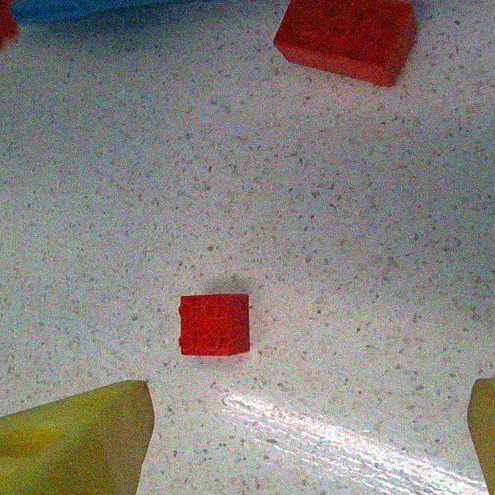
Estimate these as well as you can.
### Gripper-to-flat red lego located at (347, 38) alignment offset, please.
1.9 cm right and 7.9 cm up

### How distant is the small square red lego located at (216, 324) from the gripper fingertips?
12.3 cm

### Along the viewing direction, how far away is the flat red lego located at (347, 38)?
19.2 cm

